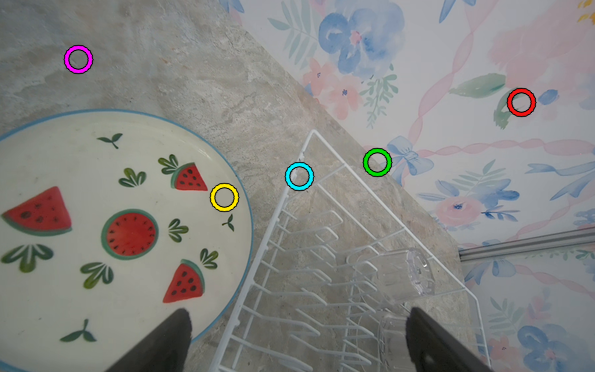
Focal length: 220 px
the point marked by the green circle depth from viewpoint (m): 0.614
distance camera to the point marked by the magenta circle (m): 0.242
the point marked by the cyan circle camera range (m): 0.396
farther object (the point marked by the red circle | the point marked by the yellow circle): point marked by the red circle
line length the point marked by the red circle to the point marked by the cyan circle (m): 0.462
